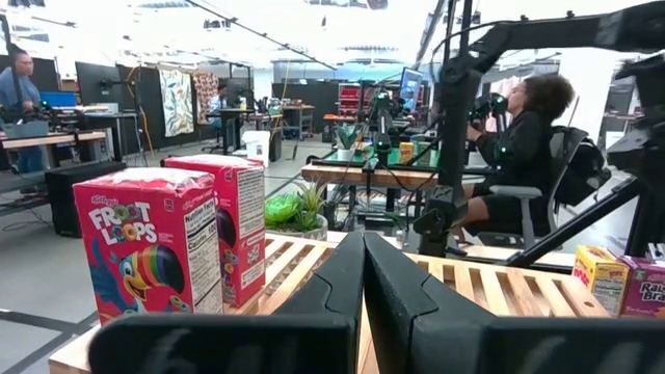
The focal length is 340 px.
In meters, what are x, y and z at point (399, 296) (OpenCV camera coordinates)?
(0.013, 0.021, 0.066)

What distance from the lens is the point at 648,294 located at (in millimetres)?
499

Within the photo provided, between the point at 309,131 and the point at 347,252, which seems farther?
the point at 309,131

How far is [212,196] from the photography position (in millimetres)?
229

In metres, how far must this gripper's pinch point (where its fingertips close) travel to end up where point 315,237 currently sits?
0.48

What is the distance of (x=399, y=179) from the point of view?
166.2cm

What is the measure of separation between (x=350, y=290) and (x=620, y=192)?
29.42 inches

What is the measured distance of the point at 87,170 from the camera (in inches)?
102.46

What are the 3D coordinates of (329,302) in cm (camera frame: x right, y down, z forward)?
(-0.1, 2.1, 6.1)

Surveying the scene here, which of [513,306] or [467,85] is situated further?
[467,85]

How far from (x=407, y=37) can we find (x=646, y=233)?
453.5 centimetres

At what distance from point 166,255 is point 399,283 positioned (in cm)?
18.1

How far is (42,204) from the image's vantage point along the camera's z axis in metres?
2.81

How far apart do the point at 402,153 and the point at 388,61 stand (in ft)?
10.99

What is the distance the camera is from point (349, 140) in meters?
1.97

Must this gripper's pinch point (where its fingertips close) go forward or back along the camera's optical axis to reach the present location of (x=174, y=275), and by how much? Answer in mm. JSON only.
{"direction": "forward", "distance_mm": 101}

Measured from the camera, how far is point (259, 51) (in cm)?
486.8

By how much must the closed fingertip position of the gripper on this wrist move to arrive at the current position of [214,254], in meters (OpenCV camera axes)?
(-0.095, 0.026, 0.128)

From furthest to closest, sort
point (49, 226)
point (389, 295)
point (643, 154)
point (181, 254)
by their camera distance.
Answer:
point (49, 226)
point (643, 154)
point (181, 254)
point (389, 295)

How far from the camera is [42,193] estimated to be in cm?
294.5

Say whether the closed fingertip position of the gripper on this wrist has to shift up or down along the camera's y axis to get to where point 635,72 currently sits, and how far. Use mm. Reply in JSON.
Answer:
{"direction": "up", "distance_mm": 178}

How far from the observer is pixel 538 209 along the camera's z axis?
4.535ft

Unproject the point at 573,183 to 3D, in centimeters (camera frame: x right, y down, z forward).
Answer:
(103.2, -2.9, 144.3)

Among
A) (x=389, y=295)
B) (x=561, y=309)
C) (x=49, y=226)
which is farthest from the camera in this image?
(x=49, y=226)

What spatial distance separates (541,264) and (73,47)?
17.074 feet

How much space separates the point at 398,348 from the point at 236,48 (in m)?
5.39
